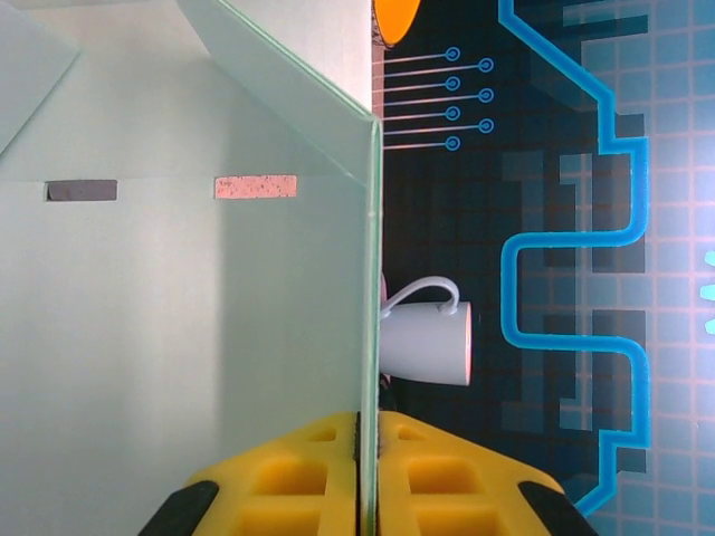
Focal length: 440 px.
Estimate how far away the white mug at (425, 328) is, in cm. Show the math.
Physical size: about 10.2 cm
Edges: (425, 278), (425, 381)
Size in pixels = 381 - 278 = 103 px
Distance from the camera = focal length * physical size / size in pixels = 440 * 10.2 / 103 = 43.6 cm
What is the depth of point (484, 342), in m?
0.512
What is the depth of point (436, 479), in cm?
7.0
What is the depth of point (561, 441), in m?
0.488
